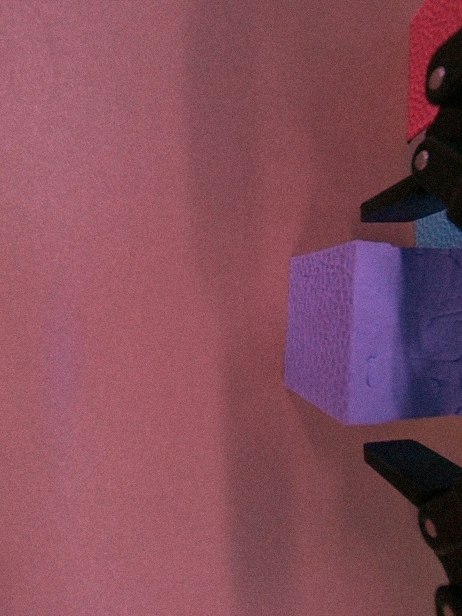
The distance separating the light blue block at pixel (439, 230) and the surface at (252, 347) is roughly 0.101 m.
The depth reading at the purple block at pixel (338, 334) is 0.127 m.
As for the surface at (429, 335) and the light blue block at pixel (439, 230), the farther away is the light blue block at pixel (439, 230).
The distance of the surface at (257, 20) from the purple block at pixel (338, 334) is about 0.147 m.
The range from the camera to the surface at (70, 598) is 0.158 m.
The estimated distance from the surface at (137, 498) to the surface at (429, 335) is 0.137 m.
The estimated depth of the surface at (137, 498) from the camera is 0.163 m.
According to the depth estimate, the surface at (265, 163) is 0.171 m from the camera.
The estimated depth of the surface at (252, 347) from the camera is 0.172 m.
